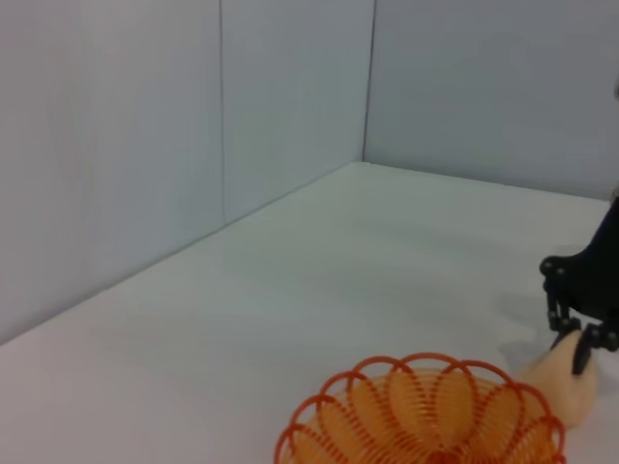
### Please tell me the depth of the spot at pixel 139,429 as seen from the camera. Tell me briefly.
Looks like 41.3 cm.

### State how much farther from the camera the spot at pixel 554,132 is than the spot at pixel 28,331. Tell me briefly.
About 39.2 cm further away.

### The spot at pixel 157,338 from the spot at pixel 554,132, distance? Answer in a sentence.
They're about 66.3 cm apart.

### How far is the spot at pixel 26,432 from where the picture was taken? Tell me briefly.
40.6 cm.

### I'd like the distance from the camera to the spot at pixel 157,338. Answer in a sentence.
The depth is 51.6 cm.

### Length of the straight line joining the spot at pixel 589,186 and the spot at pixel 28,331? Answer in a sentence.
I get 76.3 cm.

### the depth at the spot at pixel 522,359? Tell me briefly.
51.6 cm, roughly.

